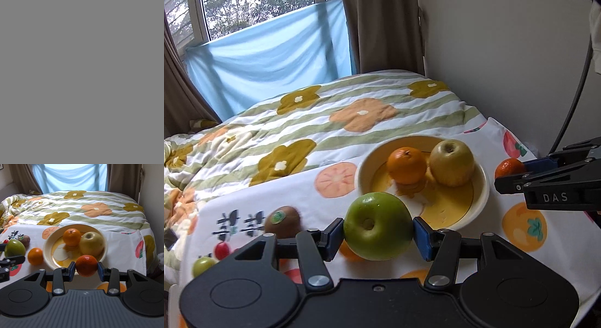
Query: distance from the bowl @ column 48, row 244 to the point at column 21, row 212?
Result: I get 100.7 centimetres.
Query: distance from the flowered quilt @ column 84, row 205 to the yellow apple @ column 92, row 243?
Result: I get 73.1 centimetres.
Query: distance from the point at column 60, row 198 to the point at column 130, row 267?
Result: I get 113.6 centimetres.
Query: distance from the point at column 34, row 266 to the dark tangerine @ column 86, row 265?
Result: I get 22.3 centimetres.
